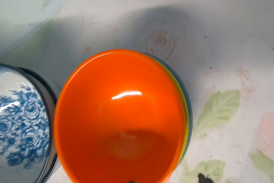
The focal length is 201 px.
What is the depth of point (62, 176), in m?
0.246
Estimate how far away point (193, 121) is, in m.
0.216
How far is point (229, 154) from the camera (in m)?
0.207
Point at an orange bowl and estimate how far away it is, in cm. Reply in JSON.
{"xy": [120, 123], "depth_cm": 19.5}
